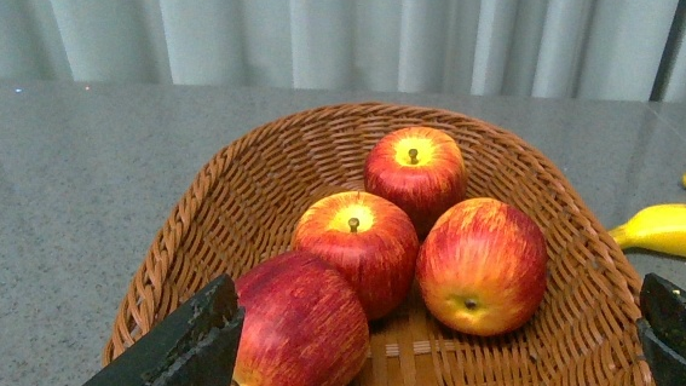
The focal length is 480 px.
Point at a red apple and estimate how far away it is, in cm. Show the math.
Pixel: (356, 230)
Edge pixels: (318, 200), (409, 287)
Apparent size = sqrt((409 - 318)^2 + (287 - 200)^2) = 126 px
Physical size ≈ 6.8 cm
Distance = focal length * physical size / apparent size = 480 * 6.8 / 126 = 25.9 cm
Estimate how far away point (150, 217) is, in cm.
37.8
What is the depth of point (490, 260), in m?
0.232
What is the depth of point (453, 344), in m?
0.262
